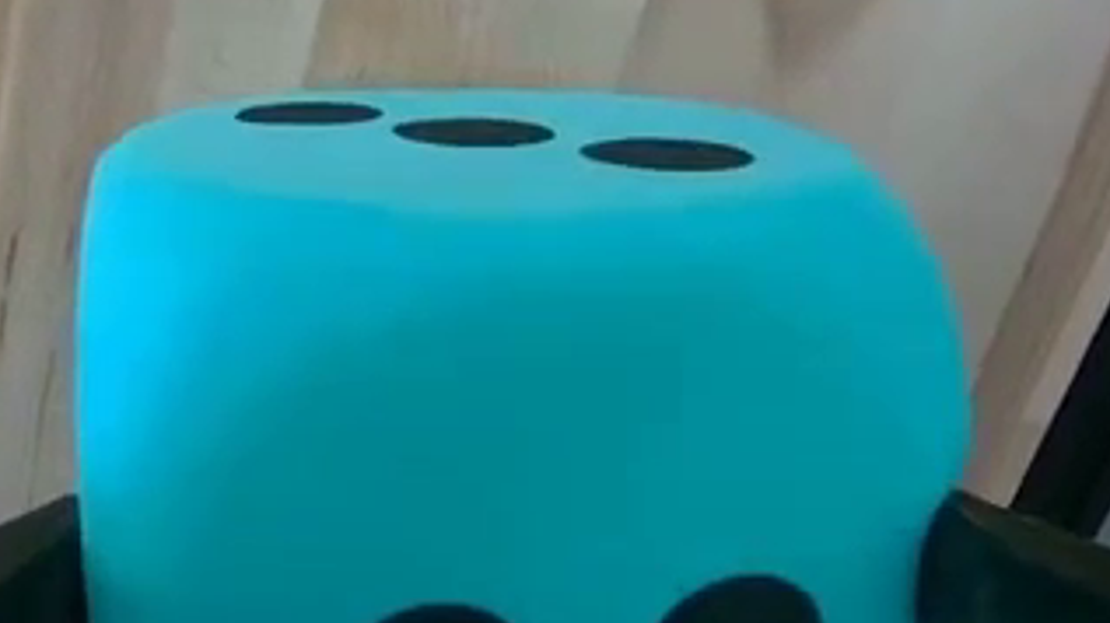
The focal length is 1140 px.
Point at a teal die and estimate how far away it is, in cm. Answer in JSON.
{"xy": [505, 610], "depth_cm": 9.4}
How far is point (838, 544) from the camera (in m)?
0.100
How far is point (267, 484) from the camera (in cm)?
8.9
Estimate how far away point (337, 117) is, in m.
0.127
